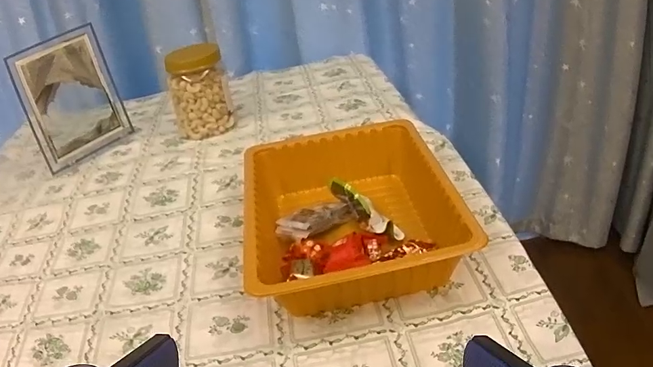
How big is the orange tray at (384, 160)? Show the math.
Real span ≈ 21.6 cm
Edge pixels: (244, 237), (461, 196)
Span in the image = sqrt((461 - 244)^2 + (237 - 196)^2) = 221 px
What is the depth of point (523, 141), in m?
1.372
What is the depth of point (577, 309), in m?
1.366
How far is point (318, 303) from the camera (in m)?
0.461
